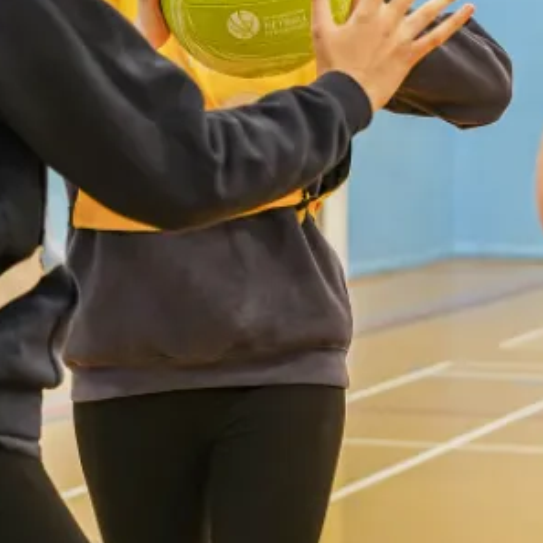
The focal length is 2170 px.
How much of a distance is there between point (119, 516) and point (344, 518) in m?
3.60

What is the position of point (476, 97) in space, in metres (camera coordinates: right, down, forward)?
(0.29, -0.24, 3.04)

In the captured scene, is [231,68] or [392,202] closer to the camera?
[231,68]

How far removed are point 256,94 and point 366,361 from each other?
7.17 metres

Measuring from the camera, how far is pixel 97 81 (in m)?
2.02

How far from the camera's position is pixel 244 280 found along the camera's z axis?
2985 mm

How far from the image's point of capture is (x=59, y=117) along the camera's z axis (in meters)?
2.02

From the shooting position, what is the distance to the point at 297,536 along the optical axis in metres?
2.90

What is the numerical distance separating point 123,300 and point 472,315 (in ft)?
30.2

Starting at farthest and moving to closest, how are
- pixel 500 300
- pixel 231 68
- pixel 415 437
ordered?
pixel 500 300 > pixel 415 437 > pixel 231 68

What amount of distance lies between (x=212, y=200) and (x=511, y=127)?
14.2m

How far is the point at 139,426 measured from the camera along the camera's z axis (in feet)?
9.73

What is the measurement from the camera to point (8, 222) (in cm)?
208

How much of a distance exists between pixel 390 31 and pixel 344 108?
12 cm

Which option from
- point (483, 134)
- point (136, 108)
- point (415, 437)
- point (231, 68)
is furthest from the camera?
point (483, 134)

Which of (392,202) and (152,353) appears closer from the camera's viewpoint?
(152,353)

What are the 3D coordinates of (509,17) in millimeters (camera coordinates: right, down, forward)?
(1747, -1868, 15865)

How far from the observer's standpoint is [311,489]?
2.92 metres

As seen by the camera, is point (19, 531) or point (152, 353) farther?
point (152, 353)

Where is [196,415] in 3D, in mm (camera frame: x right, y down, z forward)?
(-101, 196, 2964)

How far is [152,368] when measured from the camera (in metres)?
2.98

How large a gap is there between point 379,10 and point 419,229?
13011 millimetres

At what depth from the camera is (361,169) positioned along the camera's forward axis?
14020mm
